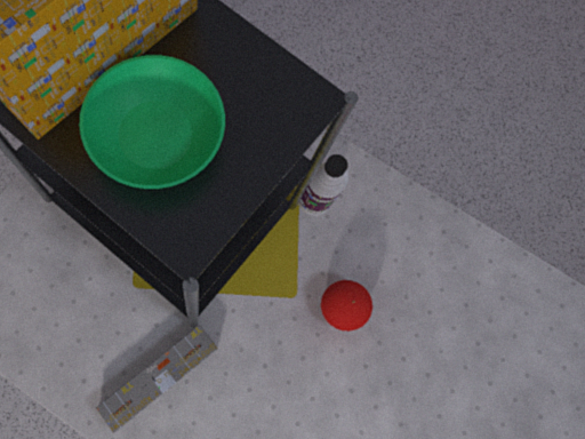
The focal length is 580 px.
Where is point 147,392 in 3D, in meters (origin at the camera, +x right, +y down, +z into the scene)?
(-0.206, 0.247, 0.810)

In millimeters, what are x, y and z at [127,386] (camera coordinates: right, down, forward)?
(-235, 239, 807)

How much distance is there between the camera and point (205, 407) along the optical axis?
851 millimetres

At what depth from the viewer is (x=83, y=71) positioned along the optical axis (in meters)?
0.507

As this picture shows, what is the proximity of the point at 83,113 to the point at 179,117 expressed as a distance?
0.093m

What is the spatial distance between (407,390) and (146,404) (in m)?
0.389

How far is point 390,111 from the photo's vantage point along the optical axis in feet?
5.877

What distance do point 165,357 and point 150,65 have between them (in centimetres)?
45.4

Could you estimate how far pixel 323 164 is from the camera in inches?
32.70

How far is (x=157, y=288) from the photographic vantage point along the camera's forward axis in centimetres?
87.8

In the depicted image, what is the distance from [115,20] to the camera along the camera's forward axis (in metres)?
0.488

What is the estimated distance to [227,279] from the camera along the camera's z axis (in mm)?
899

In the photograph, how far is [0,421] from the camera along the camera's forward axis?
4.568 feet

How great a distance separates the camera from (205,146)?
0.536 metres

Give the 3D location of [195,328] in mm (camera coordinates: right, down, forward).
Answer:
(-142, 161, 844)

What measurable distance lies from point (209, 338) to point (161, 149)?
386mm
